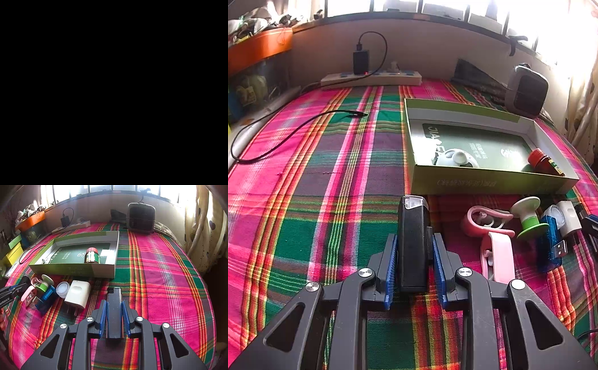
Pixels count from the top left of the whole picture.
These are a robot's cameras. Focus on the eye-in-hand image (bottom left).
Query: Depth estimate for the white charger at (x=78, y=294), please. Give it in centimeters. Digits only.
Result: 12.0
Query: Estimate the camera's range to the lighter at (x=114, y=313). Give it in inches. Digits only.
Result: 4.4
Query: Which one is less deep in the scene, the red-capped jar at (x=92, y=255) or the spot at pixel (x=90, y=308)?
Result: spot at pixel (x=90, y=308)
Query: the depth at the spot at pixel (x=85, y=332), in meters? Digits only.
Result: 0.059
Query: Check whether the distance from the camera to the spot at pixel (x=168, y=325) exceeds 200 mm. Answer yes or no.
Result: No
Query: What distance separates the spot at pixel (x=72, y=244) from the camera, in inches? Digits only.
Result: 10.1
